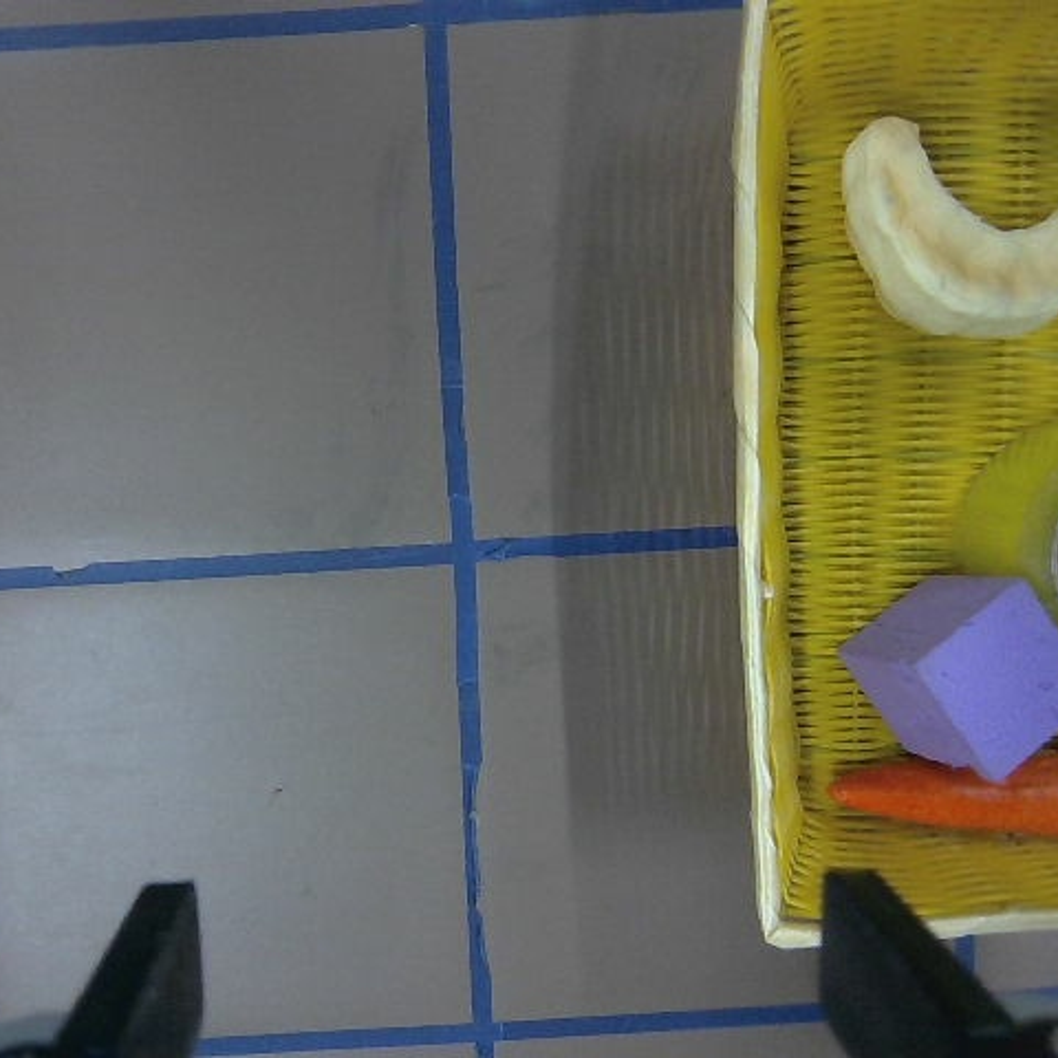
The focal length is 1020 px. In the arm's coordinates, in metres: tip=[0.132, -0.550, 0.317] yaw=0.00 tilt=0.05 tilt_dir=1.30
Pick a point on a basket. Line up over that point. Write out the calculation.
Basket: at (871, 419)
Going straight down, the gripper lands at: (450, 621)
Error right in the image ≈ 0.192 m
Error up in the image ≈ 0.088 m
Image right, in the arm's axes = (cos(yaw), sin(yaw)) = (cos(0.00), sin(0.00)) = (1.000, 0.000)
Image up, in the arm's axes = (-sin(yaw), cos(yaw)) = (0.000, 1.000)
Move = error right * image right + error up * image up = 0.192 * (1.000, 0.000) + 0.088 * (0.000, 1.000) = (0.192, 0.088) m
New position = tip + move = (0.132, -0.550) + (0.192, 0.088) = (0.324, -0.462) m
Length of the move = sqrt(0.192^2 + 0.088^2) = 0.211 m
Lined up already (within 0.02 m)? 0.211 >= 0.02, so no
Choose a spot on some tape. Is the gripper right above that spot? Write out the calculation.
Tape: at (1019, 508)
Going straight down, the gripper lands at: (450, 621)
Error right in the image ≈ 0.238 m
Error up in the image ≈ 0.048 m
Image right, in the arm's axes = (cos(yaw), sin(yaw)) = (cos(0.00), sin(0.00)) = (1.000, 0.000)
Image up, in the arm's axes = (-sin(yaw), cos(yaw)) = (0.000, 1.000)
Move = error right * image right + error up * image up = 0.238 * (1.000, 0.000) + 0.048 * (0.000, 1.000) = (0.238, 0.048) m
New position = tip + move = (0.132, -0.550) + (0.238, 0.048) = (0.370, -0.502) m
Length of the move = sqrt(0.238^2 + 0.048^2) = 0.243 m
Lined up (within 0.02 m)? 0.243 >= 0.02, so no
